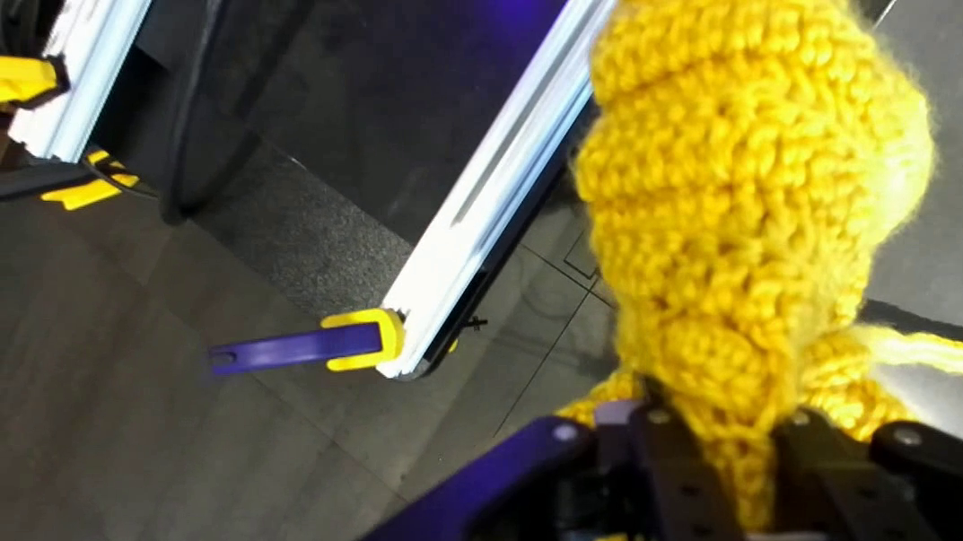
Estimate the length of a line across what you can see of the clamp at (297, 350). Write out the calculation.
Real span ≈ 9.3 cm
Opposite edges: (213, 365), (403, 332)
Span in pixels = √((403 − 213)² + (365 − 332)²) = 193 px
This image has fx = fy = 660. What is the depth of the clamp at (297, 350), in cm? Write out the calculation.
Distance from the camera = focal length × real span / span in pixels = 660 × 9.3 / 193 = 31.8 cm
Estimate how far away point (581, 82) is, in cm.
31.1
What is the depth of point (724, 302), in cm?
12.4
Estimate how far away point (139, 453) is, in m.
1.647
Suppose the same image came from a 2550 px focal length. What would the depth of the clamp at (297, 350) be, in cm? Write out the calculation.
Distance from the camera = focal length × real span / span in pixels = 2550 × 9.3 / 193 = 122.9 cm
